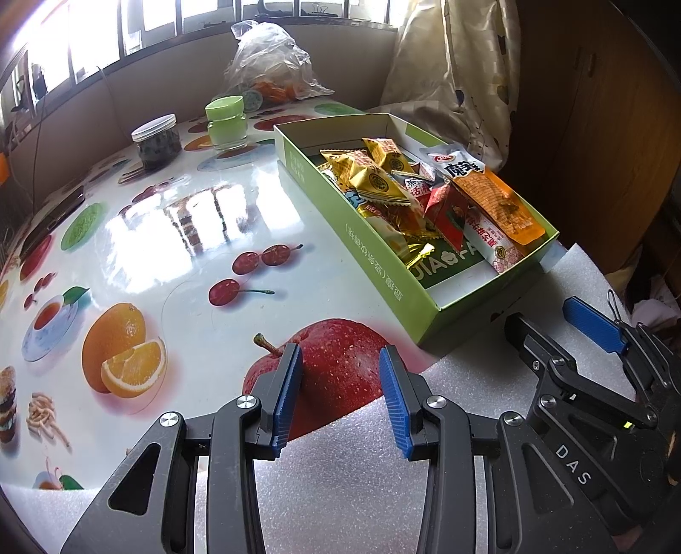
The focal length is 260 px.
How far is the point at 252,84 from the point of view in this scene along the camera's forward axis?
0.368 m

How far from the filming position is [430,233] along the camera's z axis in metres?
0.158

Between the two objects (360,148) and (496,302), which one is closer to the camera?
(496,302)

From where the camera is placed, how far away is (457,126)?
1.678 ft

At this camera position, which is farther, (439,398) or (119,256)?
(119,256)

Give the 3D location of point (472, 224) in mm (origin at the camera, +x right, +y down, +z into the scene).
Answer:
(97, -45, 169)

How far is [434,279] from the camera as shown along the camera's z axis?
157 millimetres

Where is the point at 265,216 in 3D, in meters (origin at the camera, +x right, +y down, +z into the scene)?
(-0.057, -0.054, 0.192)

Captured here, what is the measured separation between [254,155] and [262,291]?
0.197 m

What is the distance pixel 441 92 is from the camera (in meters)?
0.518

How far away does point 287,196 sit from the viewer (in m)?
0.209

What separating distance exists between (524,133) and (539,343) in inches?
29.98

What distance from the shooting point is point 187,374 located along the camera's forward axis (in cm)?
11.7

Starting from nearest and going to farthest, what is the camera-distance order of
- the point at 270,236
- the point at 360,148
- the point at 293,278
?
the point at 293,278 → the point at 270,236 → the point at 360,148

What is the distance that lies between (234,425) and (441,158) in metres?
0.233

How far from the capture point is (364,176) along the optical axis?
14.9 cm

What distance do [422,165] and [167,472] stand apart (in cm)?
26.4
